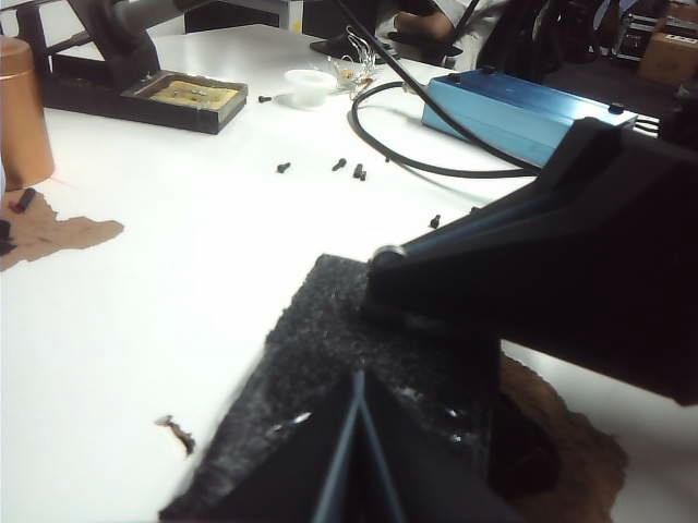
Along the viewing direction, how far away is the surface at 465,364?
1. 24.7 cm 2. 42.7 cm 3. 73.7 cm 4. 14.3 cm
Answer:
4
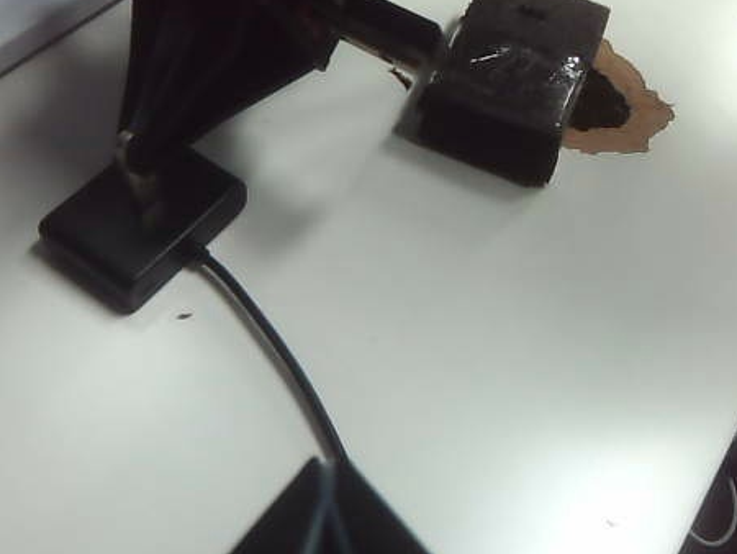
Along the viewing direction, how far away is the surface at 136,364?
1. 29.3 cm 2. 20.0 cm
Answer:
1
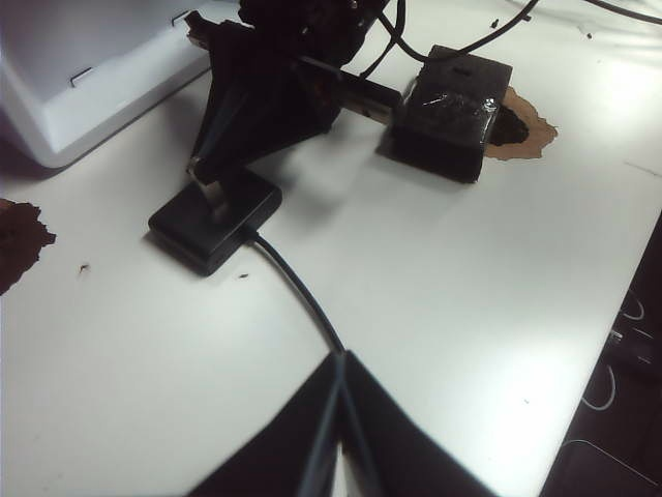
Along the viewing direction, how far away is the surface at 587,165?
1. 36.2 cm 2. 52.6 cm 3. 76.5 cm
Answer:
1
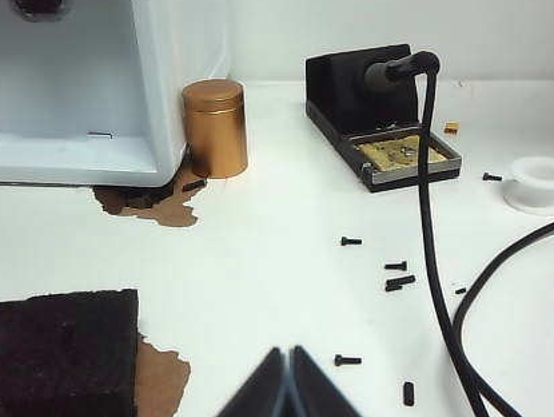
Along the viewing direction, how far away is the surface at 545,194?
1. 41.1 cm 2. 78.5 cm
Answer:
1
